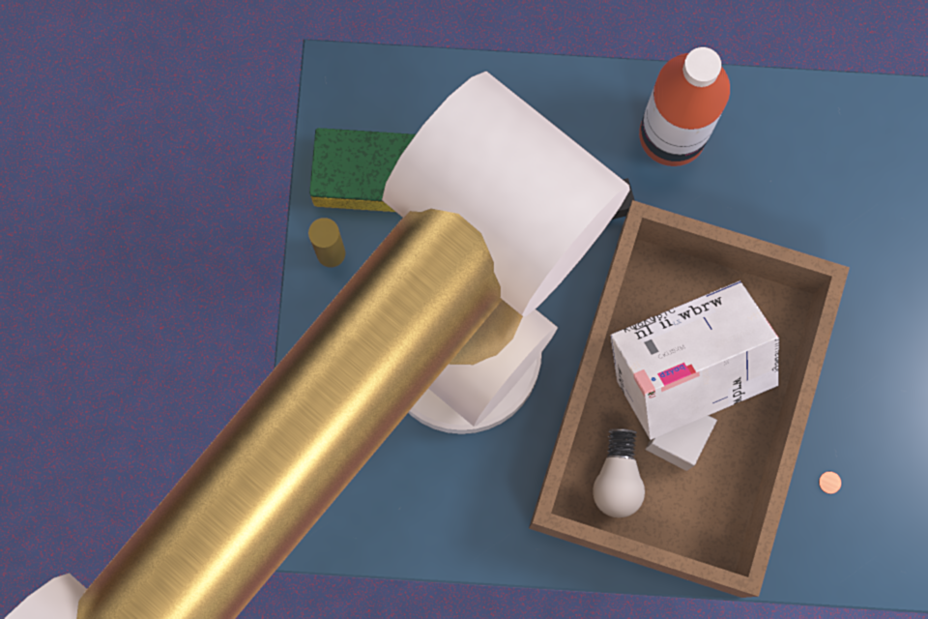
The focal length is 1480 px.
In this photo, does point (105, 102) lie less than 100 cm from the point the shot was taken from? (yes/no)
No

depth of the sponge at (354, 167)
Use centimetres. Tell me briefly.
It's 136 cm away.

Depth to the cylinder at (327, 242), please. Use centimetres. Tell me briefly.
131 cm or so.

